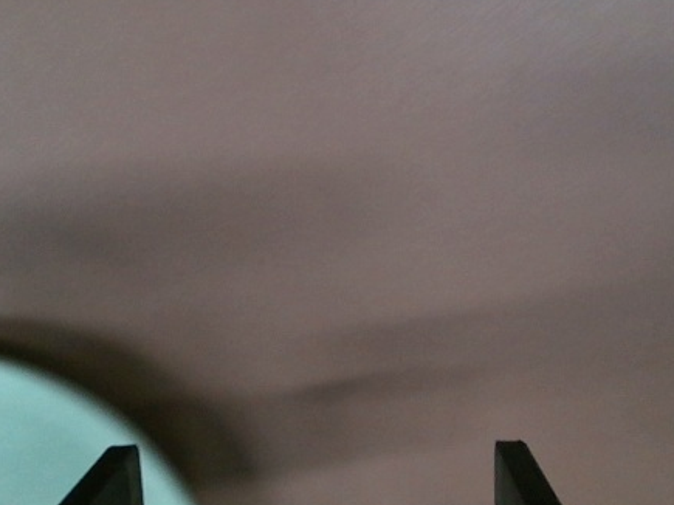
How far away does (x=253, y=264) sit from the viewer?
21.5cm

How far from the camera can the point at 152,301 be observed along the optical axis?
217mm

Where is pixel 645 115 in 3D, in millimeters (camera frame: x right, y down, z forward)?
(108, -48, 203)

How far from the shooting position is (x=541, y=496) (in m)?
0.120

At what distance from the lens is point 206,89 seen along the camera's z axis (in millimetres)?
200

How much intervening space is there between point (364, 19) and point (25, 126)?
0.119 m

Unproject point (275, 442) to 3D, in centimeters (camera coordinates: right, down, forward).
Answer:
(-2.3, 7.2, 23.1)

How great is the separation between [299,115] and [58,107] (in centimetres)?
8.1

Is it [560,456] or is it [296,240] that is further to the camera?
[560,456]

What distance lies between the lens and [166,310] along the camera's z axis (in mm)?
218

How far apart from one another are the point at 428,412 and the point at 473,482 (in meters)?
0.036

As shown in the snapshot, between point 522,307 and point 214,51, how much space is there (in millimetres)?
141

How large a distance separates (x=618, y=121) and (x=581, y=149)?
16mm

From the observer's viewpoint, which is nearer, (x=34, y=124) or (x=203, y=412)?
(x=34, y=124)

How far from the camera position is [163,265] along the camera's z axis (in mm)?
214

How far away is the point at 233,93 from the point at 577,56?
117 millimetres

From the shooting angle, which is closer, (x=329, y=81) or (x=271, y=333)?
(x=329, y=81)

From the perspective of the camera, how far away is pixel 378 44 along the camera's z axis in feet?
0.646

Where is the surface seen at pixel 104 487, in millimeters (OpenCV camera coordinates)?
(-50, 50, 131)

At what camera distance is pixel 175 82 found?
0.656ft

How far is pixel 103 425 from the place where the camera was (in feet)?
0.703
